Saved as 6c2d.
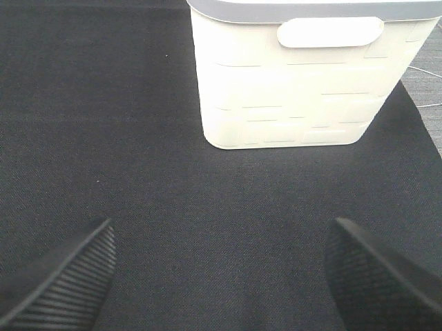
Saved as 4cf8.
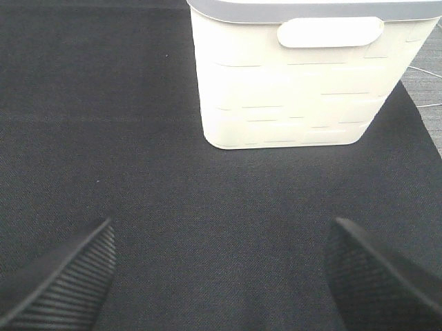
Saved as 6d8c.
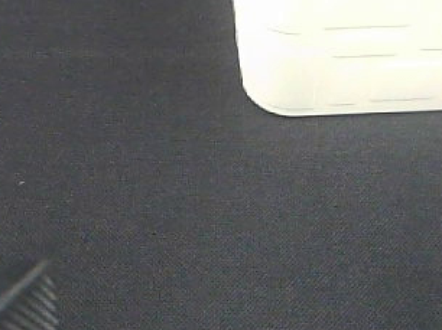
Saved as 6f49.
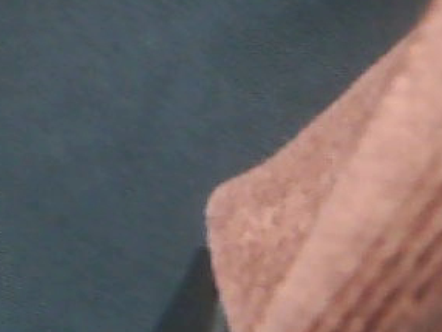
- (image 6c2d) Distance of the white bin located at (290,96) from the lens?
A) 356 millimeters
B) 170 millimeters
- A
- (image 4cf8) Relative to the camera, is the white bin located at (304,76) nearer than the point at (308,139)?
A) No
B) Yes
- B
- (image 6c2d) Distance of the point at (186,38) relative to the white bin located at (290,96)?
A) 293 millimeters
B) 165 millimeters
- A
